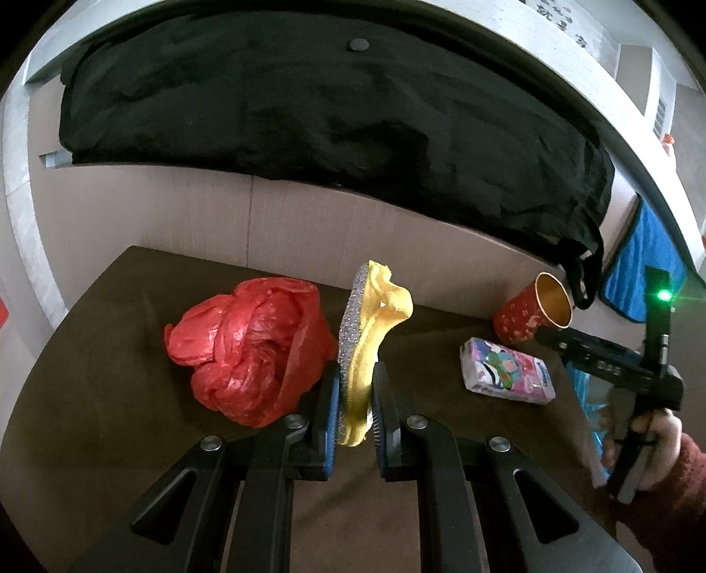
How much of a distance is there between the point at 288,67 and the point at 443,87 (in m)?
0.119

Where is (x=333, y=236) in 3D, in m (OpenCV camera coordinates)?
(-0.020, -0.058, 0.258)

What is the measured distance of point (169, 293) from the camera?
0.704 ft

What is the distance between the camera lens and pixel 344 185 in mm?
223

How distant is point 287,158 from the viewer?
0.195 m

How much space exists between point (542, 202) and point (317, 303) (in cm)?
23.4

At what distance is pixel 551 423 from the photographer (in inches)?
8.16

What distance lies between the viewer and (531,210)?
0.717 ft

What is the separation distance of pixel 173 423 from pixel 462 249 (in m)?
0.293

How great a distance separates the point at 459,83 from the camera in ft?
0.496

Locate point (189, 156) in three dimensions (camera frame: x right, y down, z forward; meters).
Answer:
(-0.149, -0.128, 0.191)

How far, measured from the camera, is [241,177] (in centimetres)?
22.1

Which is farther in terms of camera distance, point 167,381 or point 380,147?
point 380,147

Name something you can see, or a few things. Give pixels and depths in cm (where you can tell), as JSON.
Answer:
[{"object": "crumpled red bag", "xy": [252, 348], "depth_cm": 14.3}, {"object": "round scrubber", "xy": [366, 344], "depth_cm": 10.5}, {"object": "dark tabletop", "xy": [102, 379]}]

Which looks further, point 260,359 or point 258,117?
point 258,117

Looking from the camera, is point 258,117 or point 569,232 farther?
point 569,232

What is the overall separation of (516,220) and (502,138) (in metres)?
0.088

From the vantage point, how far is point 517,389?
0.679ft
